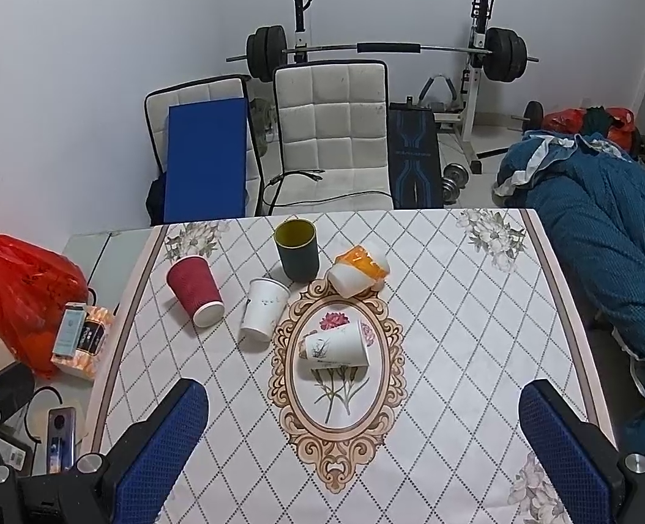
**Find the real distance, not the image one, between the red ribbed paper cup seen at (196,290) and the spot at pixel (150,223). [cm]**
88.3 centimetres

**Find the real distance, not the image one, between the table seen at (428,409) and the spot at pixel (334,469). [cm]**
17.0 centimetres

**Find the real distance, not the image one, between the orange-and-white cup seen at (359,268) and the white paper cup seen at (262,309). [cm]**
17.7 centimetres

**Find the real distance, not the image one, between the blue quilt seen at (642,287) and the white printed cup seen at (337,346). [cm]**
117.8 centimetres

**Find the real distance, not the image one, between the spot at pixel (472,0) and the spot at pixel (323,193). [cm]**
162.0 centimetres

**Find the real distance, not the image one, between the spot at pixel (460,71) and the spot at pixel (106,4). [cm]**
207.7 centimetres

